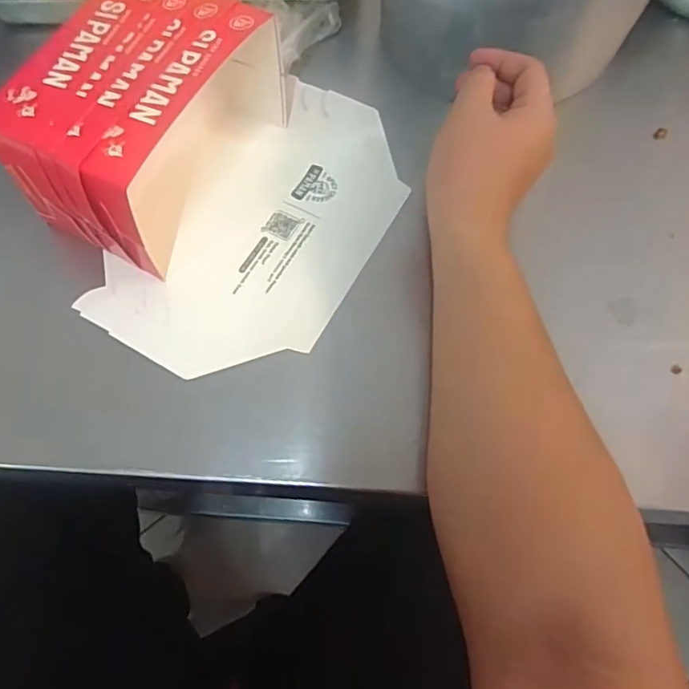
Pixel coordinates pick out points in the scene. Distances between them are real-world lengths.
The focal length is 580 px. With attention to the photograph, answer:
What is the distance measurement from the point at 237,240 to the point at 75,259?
246 millimetres

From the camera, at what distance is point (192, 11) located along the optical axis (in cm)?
38.6

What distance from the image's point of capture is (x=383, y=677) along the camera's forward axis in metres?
0.47

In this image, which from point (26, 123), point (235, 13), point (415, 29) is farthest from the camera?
point (415, 29)

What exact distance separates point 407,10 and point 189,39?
0.651 ft

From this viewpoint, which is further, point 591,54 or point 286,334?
point 591,54

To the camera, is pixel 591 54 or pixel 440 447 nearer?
pixel 440 447

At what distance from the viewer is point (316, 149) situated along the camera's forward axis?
1.581 feet

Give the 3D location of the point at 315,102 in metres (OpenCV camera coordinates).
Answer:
(-0.029, -0.217, 0.499)

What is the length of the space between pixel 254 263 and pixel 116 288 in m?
0.11

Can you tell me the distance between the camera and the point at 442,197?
395 millimetres

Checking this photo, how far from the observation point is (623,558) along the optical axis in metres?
0.30

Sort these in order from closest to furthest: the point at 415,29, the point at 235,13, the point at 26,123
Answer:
the point at 26,123 < the point at 235,13 < the point at 415,29

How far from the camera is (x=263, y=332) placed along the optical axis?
419 mm

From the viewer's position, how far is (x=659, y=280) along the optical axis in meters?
0.45

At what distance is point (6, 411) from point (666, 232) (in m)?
0.62

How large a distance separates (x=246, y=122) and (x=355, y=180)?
11.6 centimetres

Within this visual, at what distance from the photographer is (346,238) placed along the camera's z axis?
448mm

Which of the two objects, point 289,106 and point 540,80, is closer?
point 540,80

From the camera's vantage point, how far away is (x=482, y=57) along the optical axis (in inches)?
16.45

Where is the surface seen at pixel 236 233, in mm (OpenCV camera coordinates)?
(-89, -92, 450)

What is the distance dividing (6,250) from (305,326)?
0.34 m

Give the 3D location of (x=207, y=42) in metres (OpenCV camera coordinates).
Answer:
(-0.095, -0.207, 0.372)
